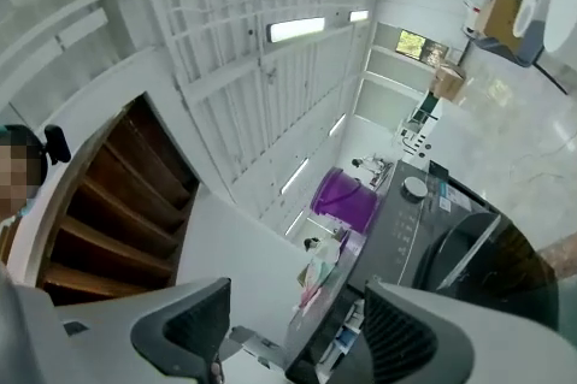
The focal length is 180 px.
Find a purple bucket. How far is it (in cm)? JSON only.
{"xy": [345, 200], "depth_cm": 50.2}
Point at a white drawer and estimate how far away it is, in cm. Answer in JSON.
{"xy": [342, 330], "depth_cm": 27.2}
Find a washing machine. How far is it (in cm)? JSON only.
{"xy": [417, 226], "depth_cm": 36.1}
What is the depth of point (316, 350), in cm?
25.7
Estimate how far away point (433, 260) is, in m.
0.315
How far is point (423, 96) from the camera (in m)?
4.206
